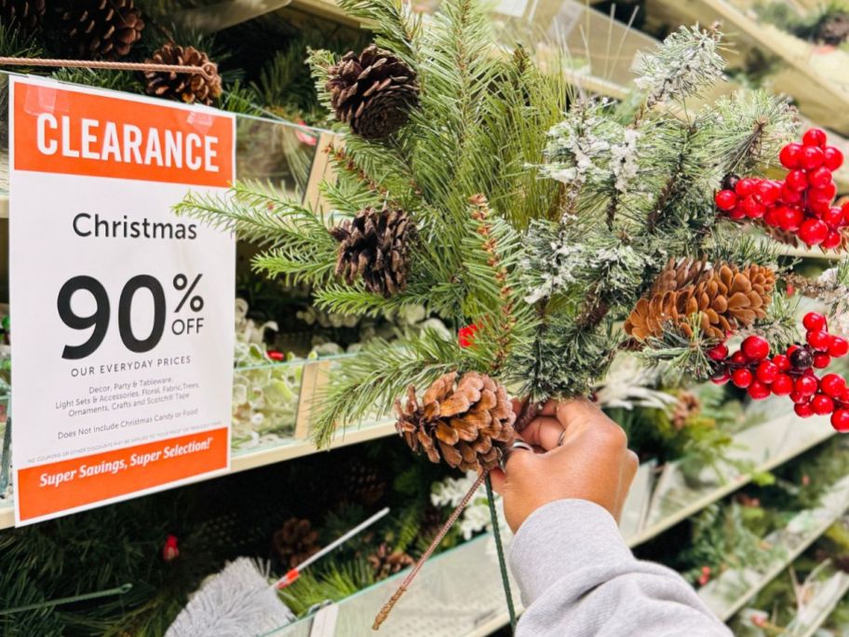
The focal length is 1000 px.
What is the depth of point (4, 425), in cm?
69.0
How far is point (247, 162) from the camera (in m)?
0.794
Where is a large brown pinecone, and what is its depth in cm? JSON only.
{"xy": [703, 299], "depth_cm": 57.1}
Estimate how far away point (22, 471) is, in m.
0.677
